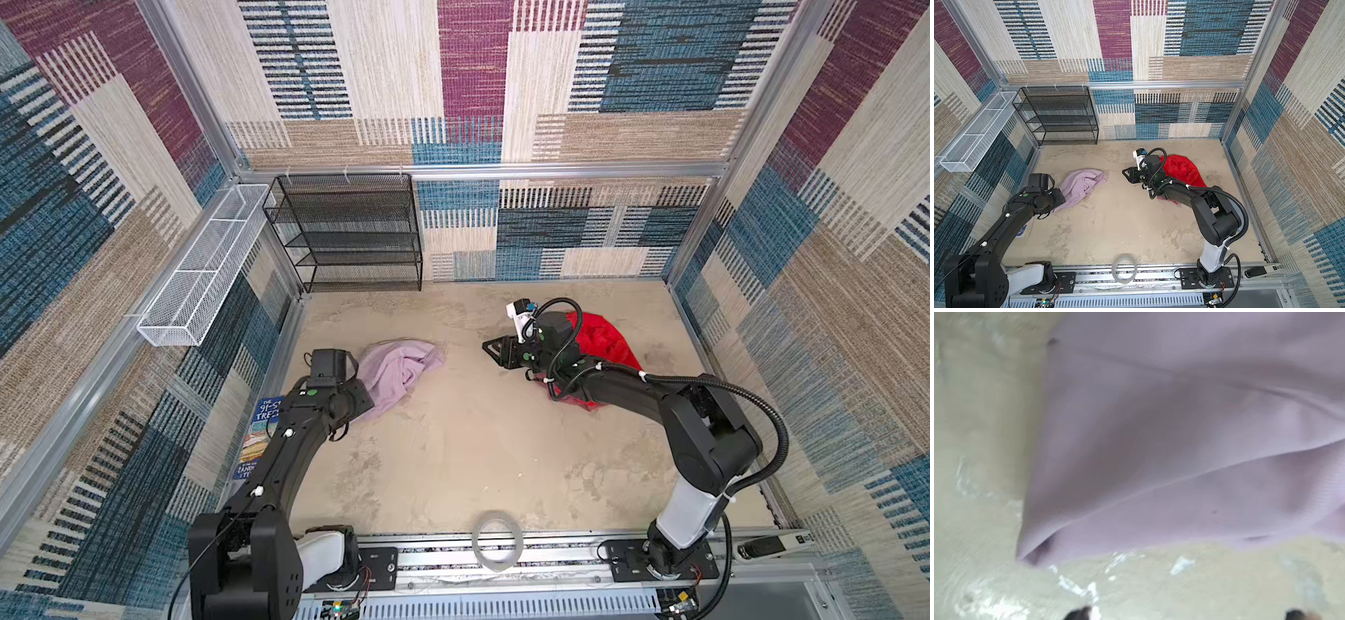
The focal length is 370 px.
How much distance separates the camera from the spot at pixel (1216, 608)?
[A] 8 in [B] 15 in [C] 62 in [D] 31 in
A

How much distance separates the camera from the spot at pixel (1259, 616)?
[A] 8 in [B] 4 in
A

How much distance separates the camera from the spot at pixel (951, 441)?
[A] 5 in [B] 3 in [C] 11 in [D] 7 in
D

